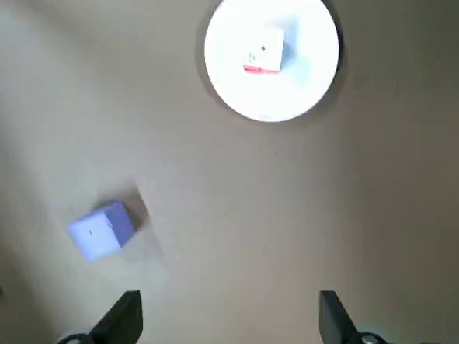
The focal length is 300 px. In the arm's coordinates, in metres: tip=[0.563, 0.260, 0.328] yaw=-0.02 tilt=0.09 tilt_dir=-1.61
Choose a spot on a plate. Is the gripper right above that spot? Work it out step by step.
Plate: at (310, 85)
Where the gripper would land: (245, 180)
Offset right in the picture ≈ 0.094 m
Offset up in the picture ≈ 0.139 m
Picture right, in the arm's axes = (cos(yaw), sin(yaw)) = (cos(-0.02), sin(-0.02)) = (1.000, -0.020)
Picture up, in the arm's axes = (-sin(yaw), cos(yaw)) = (0.020, 1.000)
Move = offset right · picture right + offset up · picture up = 0.094 · (1.000, -0.020) + 0.139 · (0.020, 1.000) = (0.097, 0.137) m
New position = tip + move = (0.563, 0.260) + (0.097, 0.137) = (0.660, 0.397) m
Distance to move = √(0.097² + 0.137²) = 0.168 m
Lined up (within 0.02 m)? 0.168 ≥ 0.02, so no
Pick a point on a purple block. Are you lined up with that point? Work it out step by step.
Purple block: at (102, 228)
Where the gripper would land: (245, 180)
Offset right in the picture ≈ -0.201 m
Offset up in the picture ≈ -0.056 m
Picture right, in the arm's axes = (cos(yaw), sin(yaw)) = (cos(-0.02), sin(-0.02)) = (1.000, -0.020)
Picture up, in the arm's axes = (-sin(yaw), cos(yaw)) = (0.020, 1.000)
Move = offset right · picture right + offset up · picture up = -0.201 · (1.000, -0.020) + (-0.056) · (0.020, 1.000) = (-0.202, -0.052) m
New position = tip + move = (0.563, 0.260) + (-0.202, -0.052) = (0.361, 0.208) m
Distance to move = √((-0.202)² + (-0.052)²) = 0.209 m
Lined up (within 0.02 m)? 0.209 ≥ 0.02, so no
